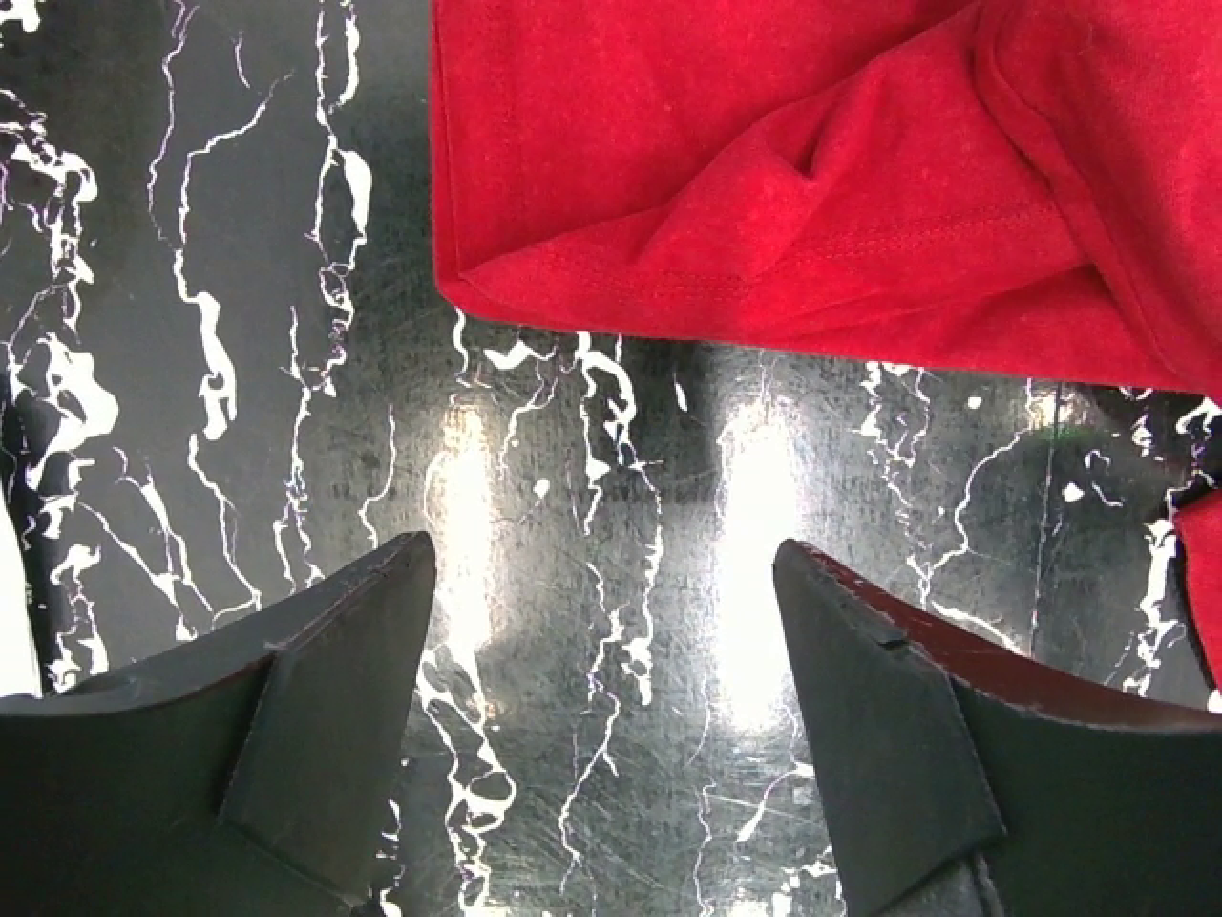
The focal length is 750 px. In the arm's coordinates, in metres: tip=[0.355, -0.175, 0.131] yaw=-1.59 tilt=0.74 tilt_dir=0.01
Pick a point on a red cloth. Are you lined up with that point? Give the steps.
Red cloth: pixel (927, 182)
Where the gripper would land if lowered vertically: (616, 477)
Offset right in the image ≈ 0.092 m
Offset up in the image ≈ 0.095 m
Image right, in the arm's axes = (cos(yaw), sin(yaw)) = (cos(-1.59), sin(-1.59)) = (-0.019, -1.000)
Image up, in the arm's axes = (-sin(yaw), cos(yaw)) = (1.000, -0.019)
Move = offset right · image right + offset up · image up = 0.092 · (-0.019, -1.000) + 0.095 · (1.000, -0.019) = (0.093, -0.094) m
Goal = tip + move = (0.355, -0.175) + (0.093, -0.094) = (0.448, -0.269) m
Length of the move = √(0.093² + (-0.094)²) = 0.132 m
Lined up (within 0.02 m)? 0.132 ≥ 0.02, so no
